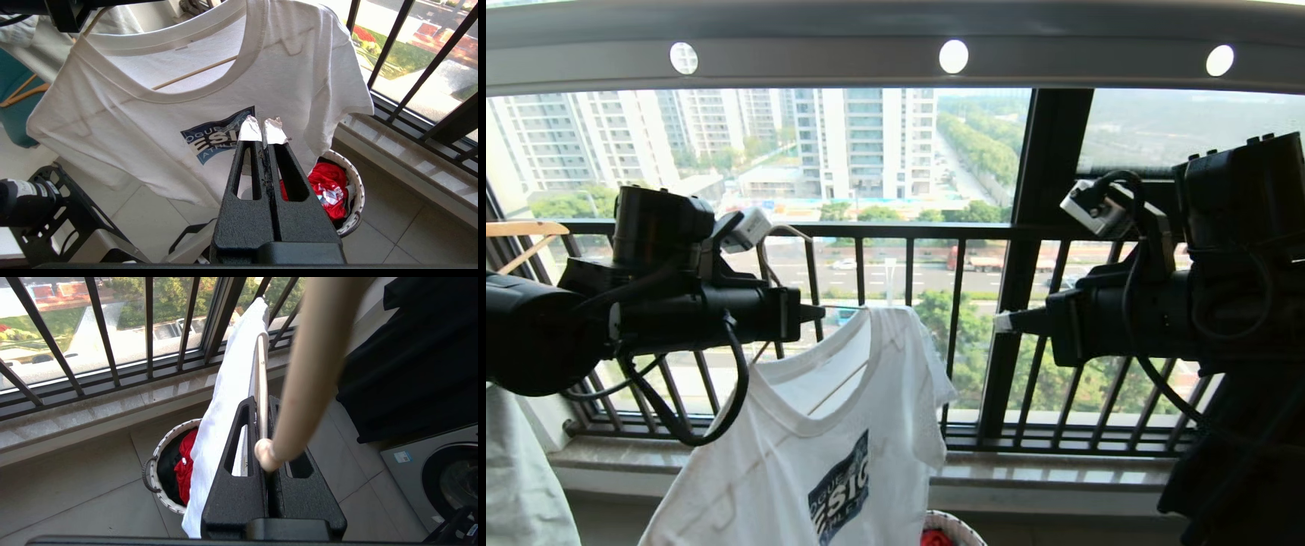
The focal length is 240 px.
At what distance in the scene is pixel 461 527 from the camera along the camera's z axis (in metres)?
0.440

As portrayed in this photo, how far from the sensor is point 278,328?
992 millimetres

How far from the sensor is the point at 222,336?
2.730 ft
